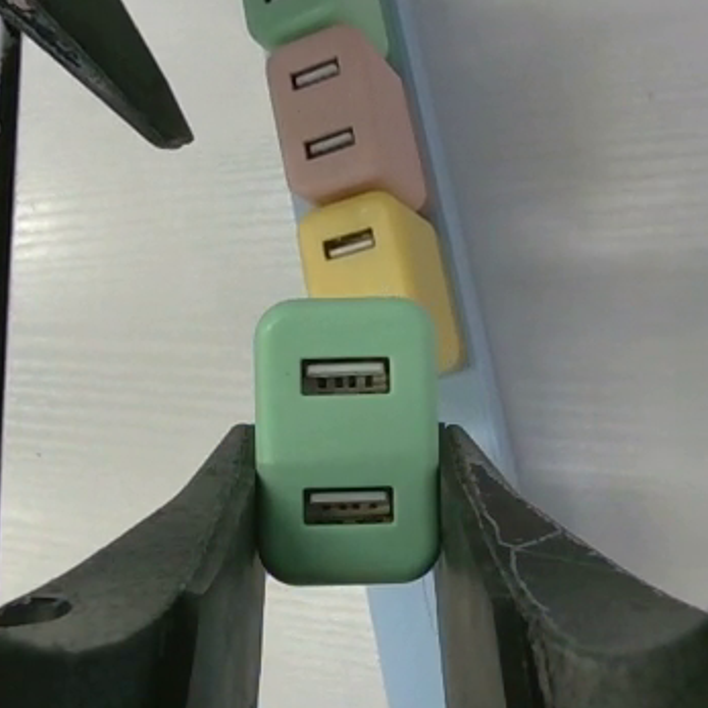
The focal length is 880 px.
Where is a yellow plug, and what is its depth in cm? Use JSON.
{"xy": [378, 258], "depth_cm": 19.9}
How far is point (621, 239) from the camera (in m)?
0.253
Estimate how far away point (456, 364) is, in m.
0.239
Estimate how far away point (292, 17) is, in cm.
21.1
